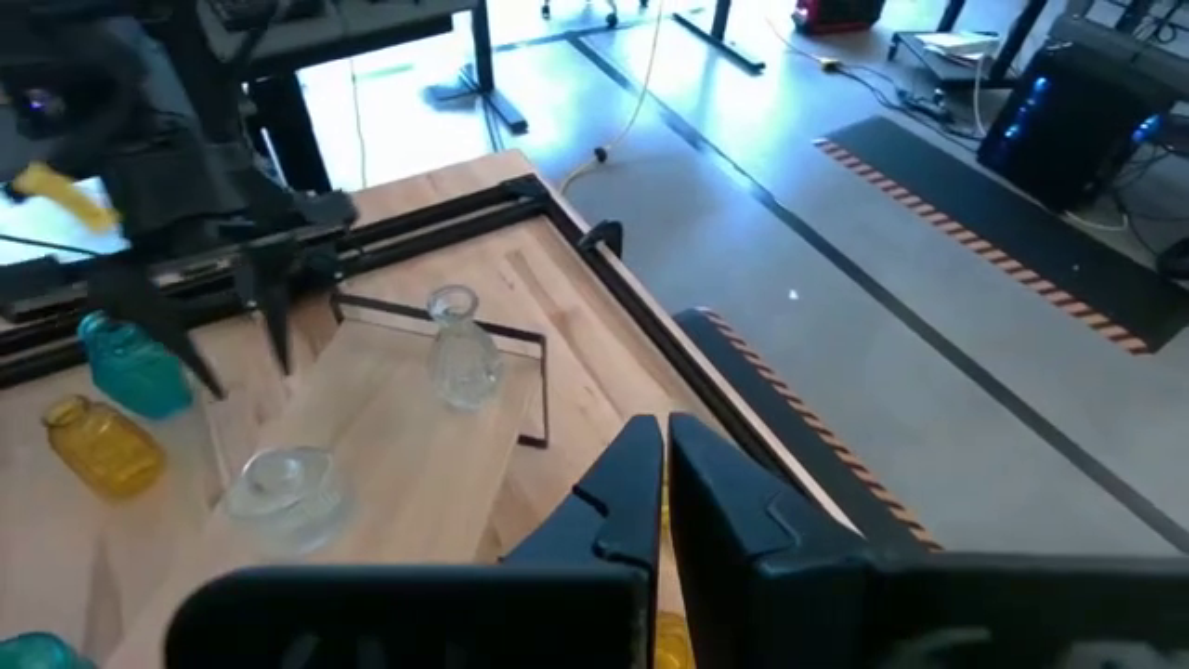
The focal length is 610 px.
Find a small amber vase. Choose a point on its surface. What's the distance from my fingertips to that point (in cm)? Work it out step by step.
Where the fingertips would meet: pixel (666, 437), depth ≈ 10.9 cm
Small amber vase: pixel (108, 452), depth ≈ 56.0 cm
Ahead = object depth - fingertip depth = 56.0 - 10.9 = 45.1 cm
Right of the fingertips ≈ -47.9 cm
Down from the fingertips ≈ 9.2 cm
Straight-line distance = √(ahead² + right² + down²) = √(45.1² + (-47.9)² + 9.2²) = 66.4 cm
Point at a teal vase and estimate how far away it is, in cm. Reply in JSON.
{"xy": [138, 374], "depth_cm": 59.9}
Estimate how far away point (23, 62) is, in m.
0.259
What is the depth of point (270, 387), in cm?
69.0
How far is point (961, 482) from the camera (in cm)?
163.3
